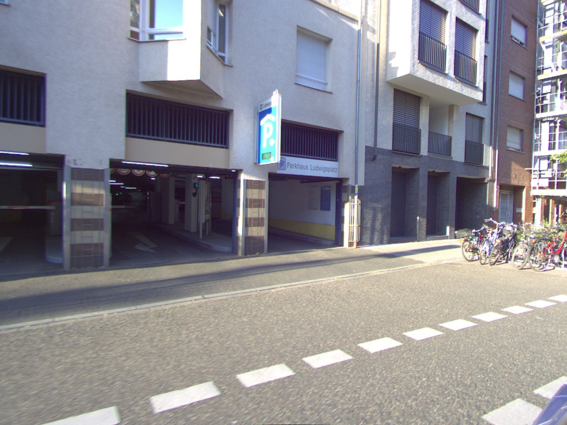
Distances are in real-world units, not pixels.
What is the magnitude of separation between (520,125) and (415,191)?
953 centimetres

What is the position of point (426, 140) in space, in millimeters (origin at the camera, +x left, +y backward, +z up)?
(-5708, -13881, 2766)

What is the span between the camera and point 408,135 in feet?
44.0

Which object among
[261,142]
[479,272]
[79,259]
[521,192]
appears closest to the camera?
[79,259]

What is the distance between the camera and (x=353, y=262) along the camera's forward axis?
8973 millimetres

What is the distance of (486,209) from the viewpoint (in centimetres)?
1723

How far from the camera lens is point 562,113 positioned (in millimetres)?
18294

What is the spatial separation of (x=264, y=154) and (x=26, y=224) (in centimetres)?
1240

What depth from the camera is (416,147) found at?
13.9 m

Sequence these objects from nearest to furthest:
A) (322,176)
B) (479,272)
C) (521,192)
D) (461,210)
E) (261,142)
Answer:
(479,272)
(261,142)
(322,176)
(461,210)
(521,192)

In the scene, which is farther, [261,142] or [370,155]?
[370,155]

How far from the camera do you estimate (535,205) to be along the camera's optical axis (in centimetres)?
1986

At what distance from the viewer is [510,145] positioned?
18.4 metres

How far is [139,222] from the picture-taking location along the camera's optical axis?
16.8 m

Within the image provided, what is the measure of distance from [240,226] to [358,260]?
3.29 meters

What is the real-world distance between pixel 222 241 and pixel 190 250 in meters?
1.21

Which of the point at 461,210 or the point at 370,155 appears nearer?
the point at 370,155

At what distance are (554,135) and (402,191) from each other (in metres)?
12.7

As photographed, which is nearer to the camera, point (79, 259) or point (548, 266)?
point (79, 259)

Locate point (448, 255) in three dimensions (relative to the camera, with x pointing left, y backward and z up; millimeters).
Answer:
(-4915, -10314, -1233)

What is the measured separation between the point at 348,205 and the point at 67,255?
26.2ft

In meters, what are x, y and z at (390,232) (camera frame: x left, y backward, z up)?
(-3.97, -12.90, -0.72)

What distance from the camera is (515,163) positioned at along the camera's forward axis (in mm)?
18328
